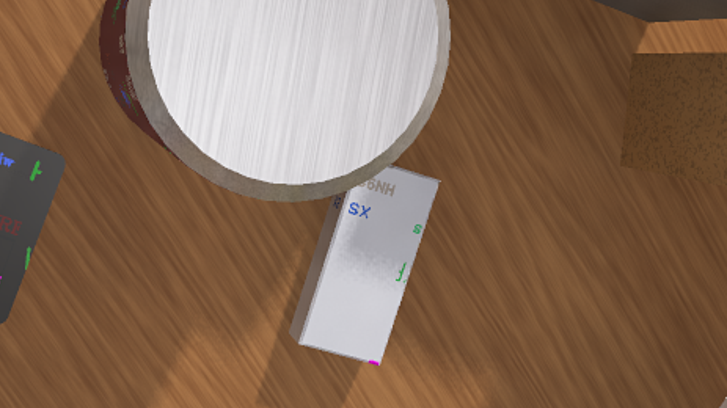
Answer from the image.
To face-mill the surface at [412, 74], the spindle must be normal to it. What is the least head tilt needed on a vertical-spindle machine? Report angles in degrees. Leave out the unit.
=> 0
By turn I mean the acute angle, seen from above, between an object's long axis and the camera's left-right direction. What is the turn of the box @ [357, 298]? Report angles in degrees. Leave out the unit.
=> 72
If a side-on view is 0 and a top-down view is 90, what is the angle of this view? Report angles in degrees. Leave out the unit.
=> 73
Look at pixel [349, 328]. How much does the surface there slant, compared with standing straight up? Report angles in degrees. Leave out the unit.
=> 90
